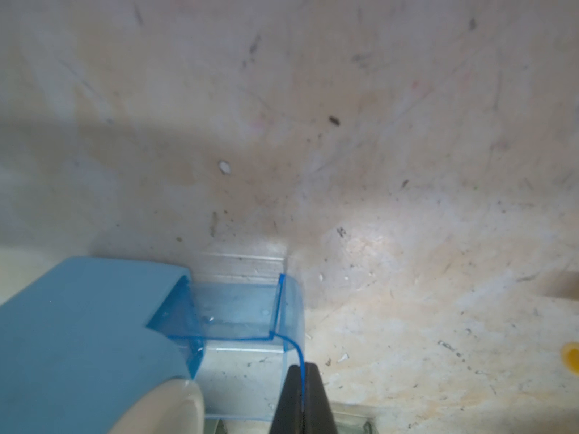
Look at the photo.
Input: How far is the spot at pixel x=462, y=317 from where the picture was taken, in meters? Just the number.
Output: 0.101
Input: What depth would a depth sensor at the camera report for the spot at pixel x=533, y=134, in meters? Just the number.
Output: 0.066
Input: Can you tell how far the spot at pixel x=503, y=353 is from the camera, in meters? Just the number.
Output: 0.109
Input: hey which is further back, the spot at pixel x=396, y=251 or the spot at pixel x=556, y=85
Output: spot at pixel x=396, y=251
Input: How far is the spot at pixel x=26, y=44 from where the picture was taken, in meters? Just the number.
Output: 0.073
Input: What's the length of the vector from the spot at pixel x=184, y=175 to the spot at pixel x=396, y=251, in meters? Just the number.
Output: 0.080
